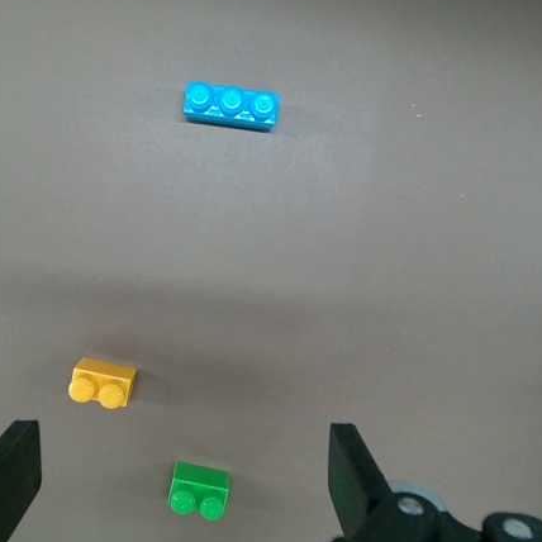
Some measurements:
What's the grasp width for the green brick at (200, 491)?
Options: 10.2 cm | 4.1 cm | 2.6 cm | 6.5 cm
6.5 cm
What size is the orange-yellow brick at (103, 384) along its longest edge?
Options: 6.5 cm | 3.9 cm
6.5 cm
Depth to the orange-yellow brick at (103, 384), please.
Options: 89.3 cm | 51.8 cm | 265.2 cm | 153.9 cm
51.8 cm
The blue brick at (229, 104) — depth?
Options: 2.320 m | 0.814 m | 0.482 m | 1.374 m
0.482 m
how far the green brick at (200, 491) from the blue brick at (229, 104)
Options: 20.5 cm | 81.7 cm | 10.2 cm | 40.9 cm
40.9 cm
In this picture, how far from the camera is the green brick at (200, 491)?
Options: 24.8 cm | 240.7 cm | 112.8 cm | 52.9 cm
52.9 cm
